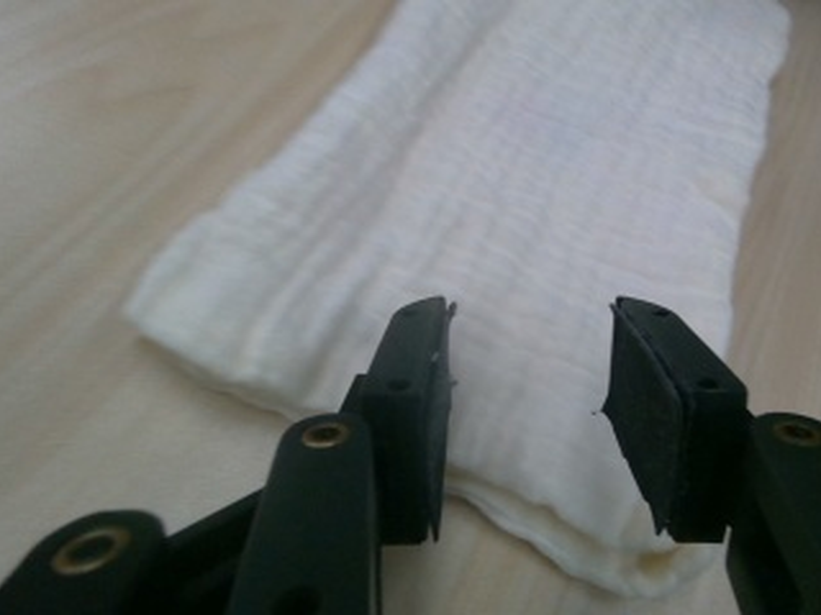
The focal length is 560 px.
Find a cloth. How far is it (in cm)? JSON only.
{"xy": [511, 172], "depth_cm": 17.9}
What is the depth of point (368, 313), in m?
0.134
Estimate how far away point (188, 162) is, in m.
0.149
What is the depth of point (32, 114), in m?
0.143
